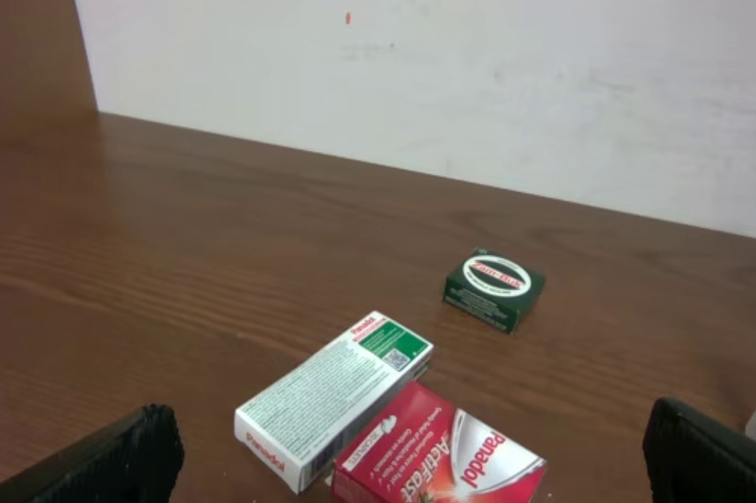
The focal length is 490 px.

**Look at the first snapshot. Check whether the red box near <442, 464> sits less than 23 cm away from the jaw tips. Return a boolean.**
True

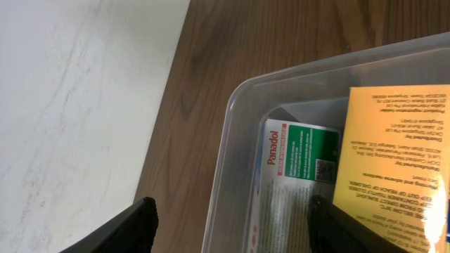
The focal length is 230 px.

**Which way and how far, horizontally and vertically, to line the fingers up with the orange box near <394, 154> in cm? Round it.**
right by 7 / up by 2

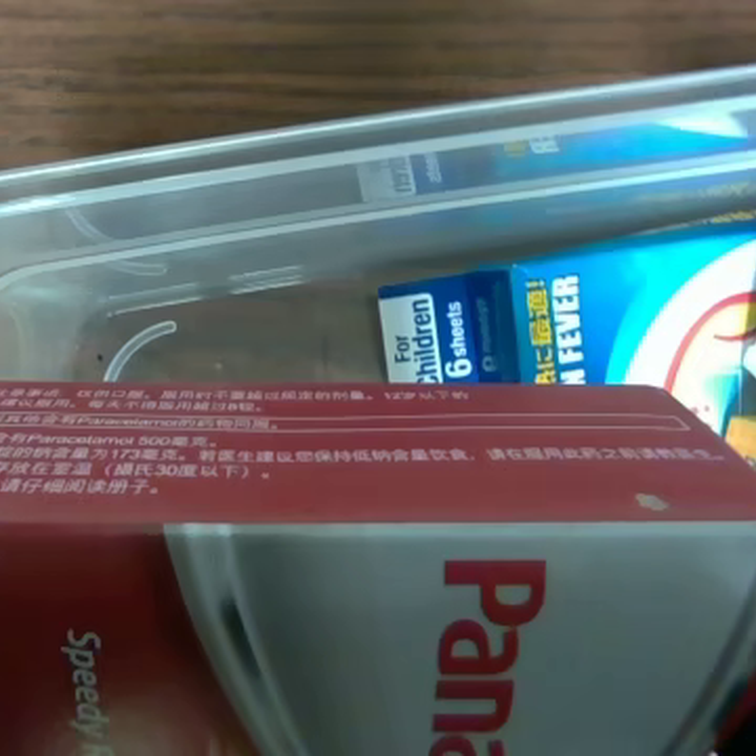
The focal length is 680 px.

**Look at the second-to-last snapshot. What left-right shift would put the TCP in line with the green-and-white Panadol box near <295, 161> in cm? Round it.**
right by 5

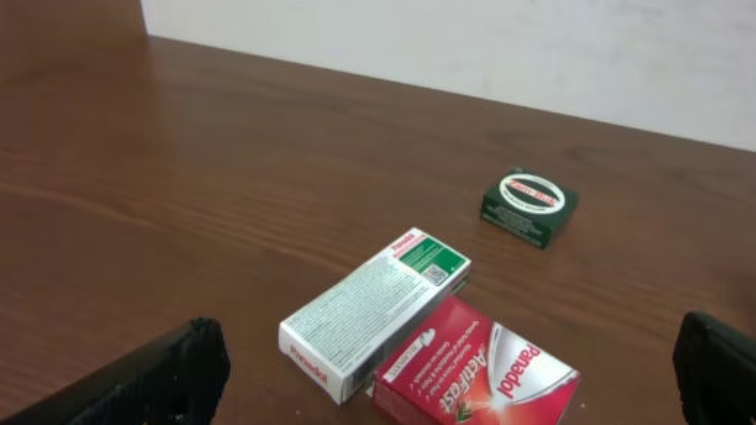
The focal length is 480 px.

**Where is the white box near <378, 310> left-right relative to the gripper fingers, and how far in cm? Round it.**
left by 4

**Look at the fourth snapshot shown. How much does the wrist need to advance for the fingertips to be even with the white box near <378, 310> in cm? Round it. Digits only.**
14

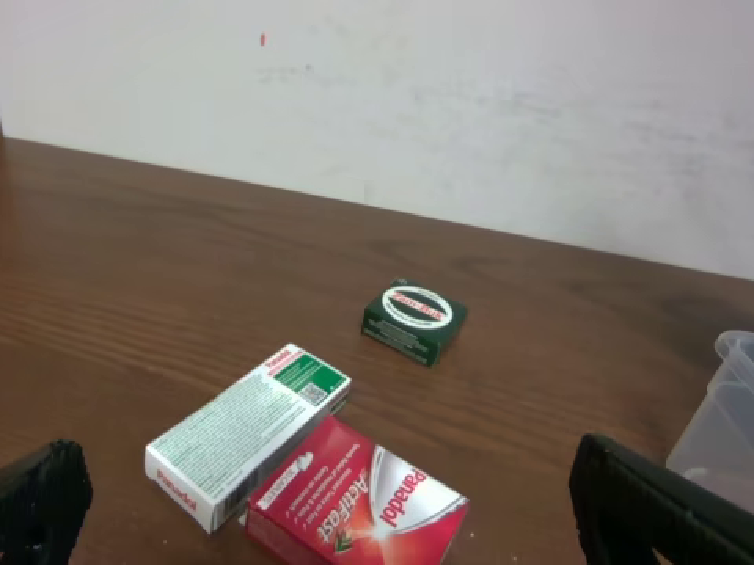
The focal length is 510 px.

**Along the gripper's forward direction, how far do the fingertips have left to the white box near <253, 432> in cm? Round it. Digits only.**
14

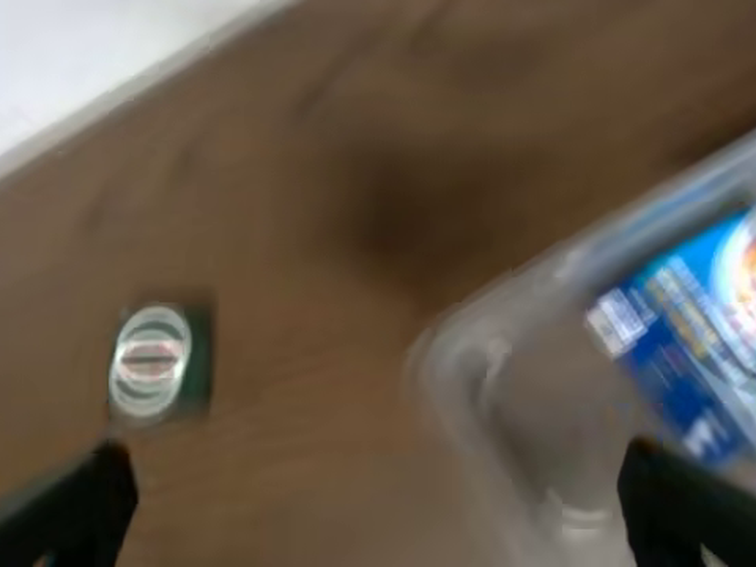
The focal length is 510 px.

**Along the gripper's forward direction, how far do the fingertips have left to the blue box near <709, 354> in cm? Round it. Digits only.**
13

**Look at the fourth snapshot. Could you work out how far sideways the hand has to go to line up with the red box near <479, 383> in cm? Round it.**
right by 2

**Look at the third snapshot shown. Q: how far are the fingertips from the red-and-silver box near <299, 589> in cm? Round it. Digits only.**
4

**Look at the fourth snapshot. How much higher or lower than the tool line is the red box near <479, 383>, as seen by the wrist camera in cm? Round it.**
down by 13

